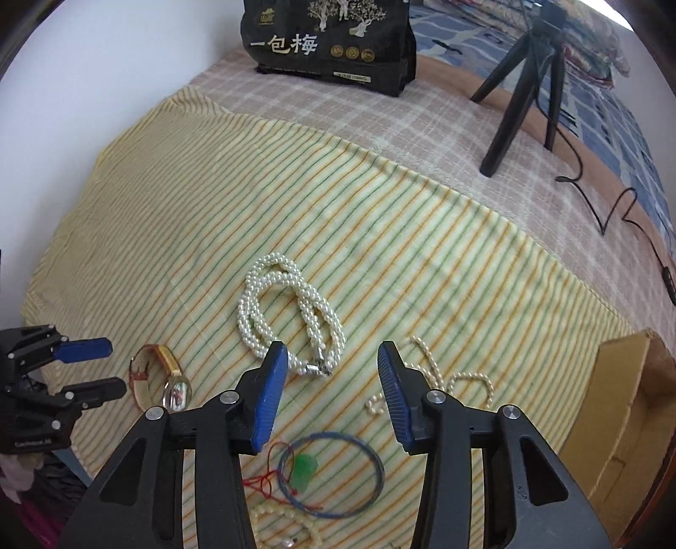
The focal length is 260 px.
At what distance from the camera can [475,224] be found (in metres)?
0.176

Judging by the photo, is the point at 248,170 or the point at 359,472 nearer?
the point at 359,472

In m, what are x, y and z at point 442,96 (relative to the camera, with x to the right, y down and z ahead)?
(0.133, -0.222, 0.235)

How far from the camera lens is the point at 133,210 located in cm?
21.9

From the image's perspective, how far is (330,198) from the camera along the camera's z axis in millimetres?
195

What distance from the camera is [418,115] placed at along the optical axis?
224mm

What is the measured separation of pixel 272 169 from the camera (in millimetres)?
210

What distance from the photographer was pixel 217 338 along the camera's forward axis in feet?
0.560

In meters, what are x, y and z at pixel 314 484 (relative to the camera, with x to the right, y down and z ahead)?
(-0.012, 0.135, 0.133)

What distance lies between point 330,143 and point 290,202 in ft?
0.238

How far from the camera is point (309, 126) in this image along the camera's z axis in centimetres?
22.4

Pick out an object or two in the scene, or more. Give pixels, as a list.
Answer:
- watch (164,376)
- black bag (329,38)
- thin pearl strand (436,369)
- open cardboard box (620,414)
- twisted white pearl necklace (287,313)

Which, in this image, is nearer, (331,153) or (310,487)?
(310,487)

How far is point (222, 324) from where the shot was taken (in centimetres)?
17.3

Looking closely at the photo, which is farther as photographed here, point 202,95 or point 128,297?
point 202,95

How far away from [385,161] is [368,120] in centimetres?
6.5

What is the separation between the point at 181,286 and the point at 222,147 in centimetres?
15.1

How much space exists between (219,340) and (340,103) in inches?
10.32
